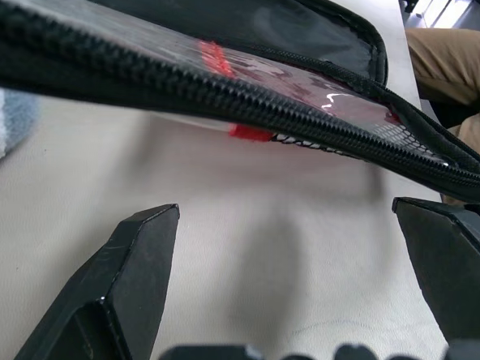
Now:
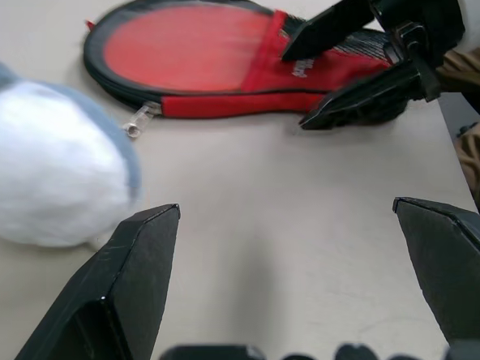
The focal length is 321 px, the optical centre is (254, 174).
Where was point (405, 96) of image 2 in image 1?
moved
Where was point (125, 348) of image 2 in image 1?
on the gripper
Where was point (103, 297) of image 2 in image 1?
on the gripper
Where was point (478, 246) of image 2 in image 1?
on the gripper
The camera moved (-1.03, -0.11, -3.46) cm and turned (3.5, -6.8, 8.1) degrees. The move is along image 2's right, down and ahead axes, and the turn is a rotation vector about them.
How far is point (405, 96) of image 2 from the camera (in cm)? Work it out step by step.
Same point in image 1: it moved, so can't triangulate
Estimated depth ≈ 18.7 cm
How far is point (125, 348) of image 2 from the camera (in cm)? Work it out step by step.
Same point in image 1: it moves with the camera, so can't triangulate
Estimated depth ≈ 6.2 cm
